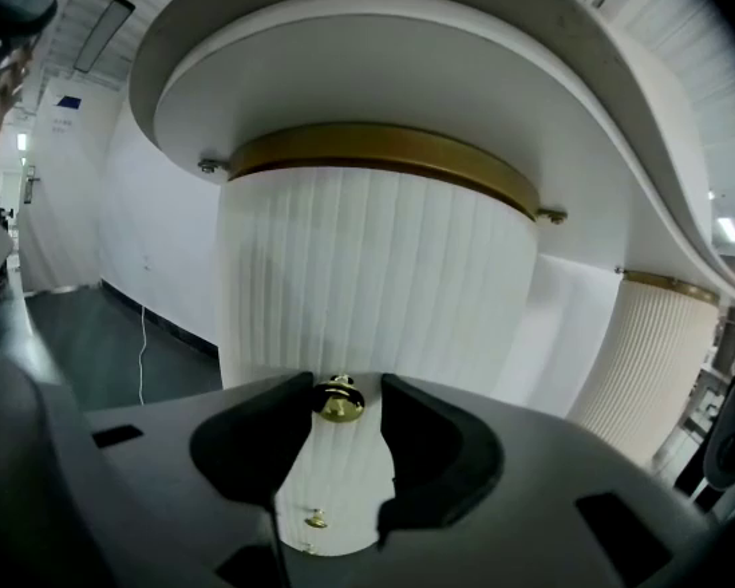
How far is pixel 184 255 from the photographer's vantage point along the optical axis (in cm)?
79.0

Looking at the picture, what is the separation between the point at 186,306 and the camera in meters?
0.862

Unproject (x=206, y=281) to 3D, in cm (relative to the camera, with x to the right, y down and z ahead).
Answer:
(-76.3, -4.8, 80.0)

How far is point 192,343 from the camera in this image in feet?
2.940

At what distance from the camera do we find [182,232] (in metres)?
0.761

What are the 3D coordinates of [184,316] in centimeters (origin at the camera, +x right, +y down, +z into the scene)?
(-102.2, 14.6, 88.5)

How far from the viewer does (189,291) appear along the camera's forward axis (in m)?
0.835

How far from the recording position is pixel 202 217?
725 mm

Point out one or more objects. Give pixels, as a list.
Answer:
- knob (340,401)

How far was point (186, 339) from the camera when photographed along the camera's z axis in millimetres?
900

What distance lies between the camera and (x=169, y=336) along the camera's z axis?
34.85 inches
